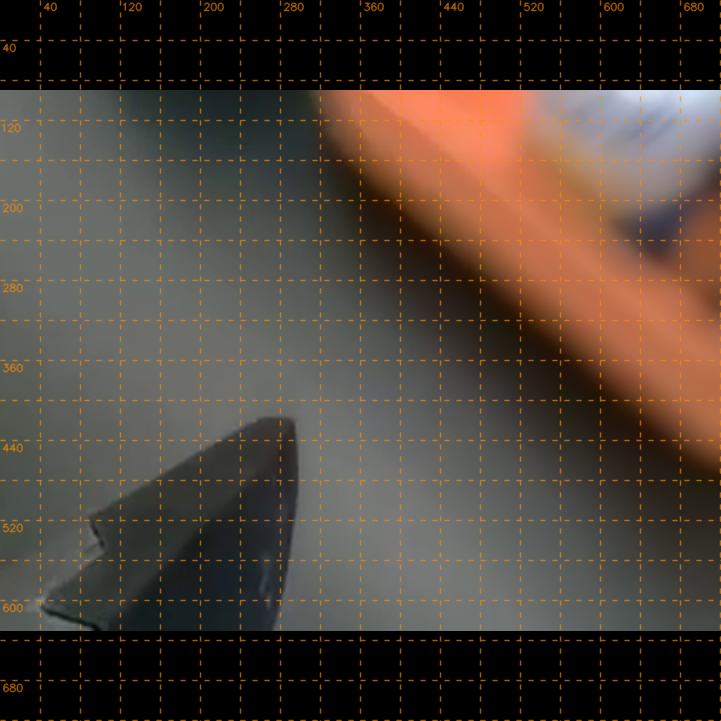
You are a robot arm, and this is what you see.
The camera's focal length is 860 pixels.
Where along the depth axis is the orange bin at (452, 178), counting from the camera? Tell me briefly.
The camera is separated from the orange bin at (452, 178) by 269 mm.

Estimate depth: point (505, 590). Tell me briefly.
The distance from the camera to point (505, 590) is 270 mm.

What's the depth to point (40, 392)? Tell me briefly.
Point (40, 392) appears at a camera distance of 305 mm.

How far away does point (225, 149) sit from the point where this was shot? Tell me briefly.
Point (225, 149) has a depth from the camera of 350 mm.

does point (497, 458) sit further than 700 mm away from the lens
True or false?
False

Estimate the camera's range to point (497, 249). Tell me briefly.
The z-distance from the camera to point (497, 249) is 288 mm.

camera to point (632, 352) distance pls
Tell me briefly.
The z-distance from the camera to point (632, 352) is 265 mm.

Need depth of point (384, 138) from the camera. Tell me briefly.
In camera coordinates, point (384, 138) has a depth of 291 mm.

